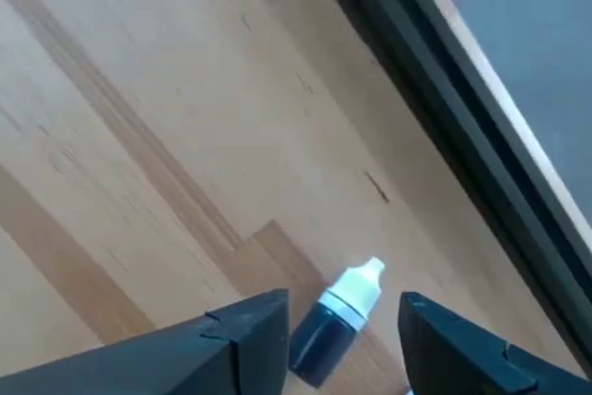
Estimate the bottle at (335,320)'s real width, not how big it looks in the image. I need it in inches. Use a full sentence. Answer: The span of the bottle at (335,320) from edge to edge is 0.7 inches.
What is the longest dimension of the bottle at (335,320), in inches? Use a full sentence. Answer: Physically, the bottle at (335,320) is about 1.9 inches in length.
Give an estimate of the distance between the bottle at (335,320) and the white cap at (355,287). I need it in inches. Use a full sentence. Answer: The estimated distance from the white cap at (355,287) to the bottle at (335,320) is 0.5 inches.
